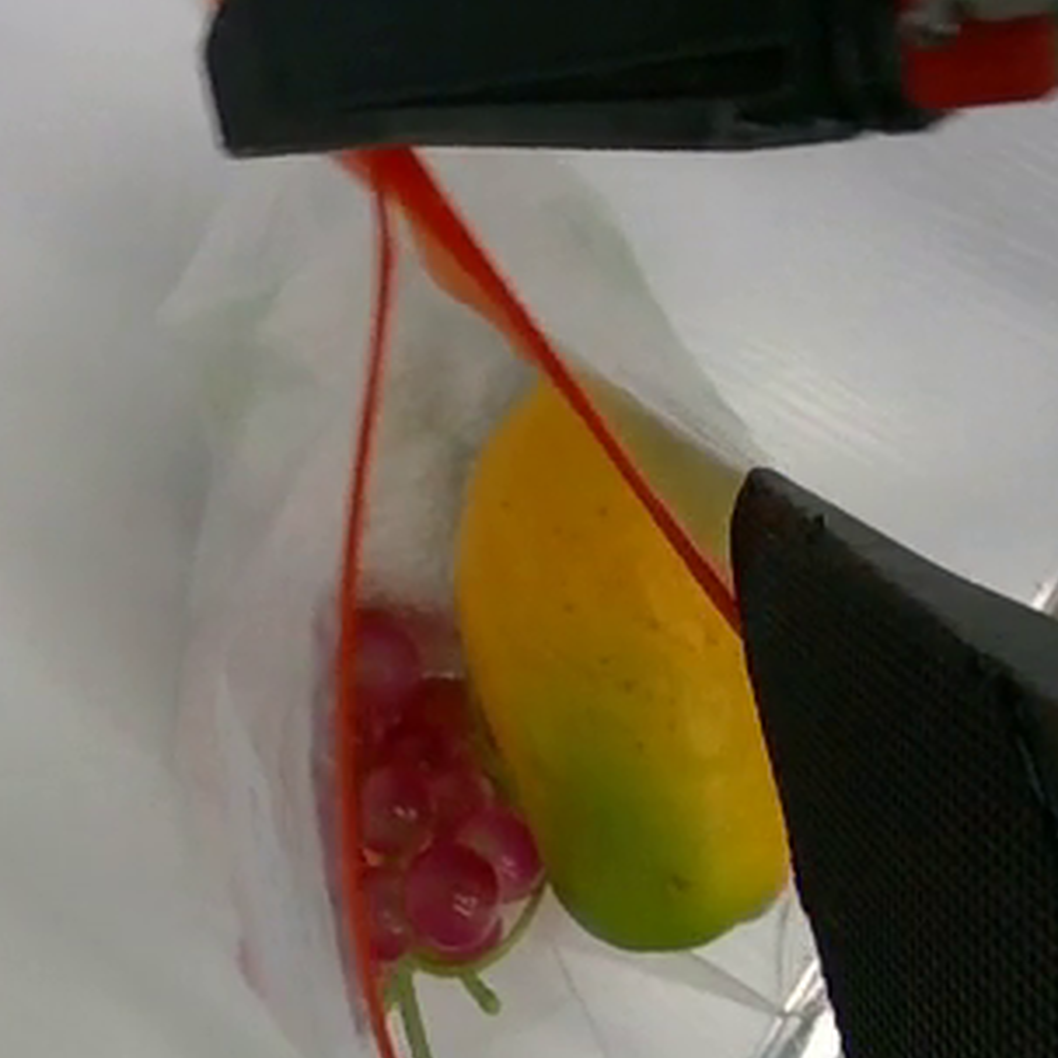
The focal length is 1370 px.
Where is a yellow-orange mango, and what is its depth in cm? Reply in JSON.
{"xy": [623, 682], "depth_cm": 24.8}
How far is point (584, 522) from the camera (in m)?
0.26
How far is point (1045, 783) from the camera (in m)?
0.08
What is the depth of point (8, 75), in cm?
43.9
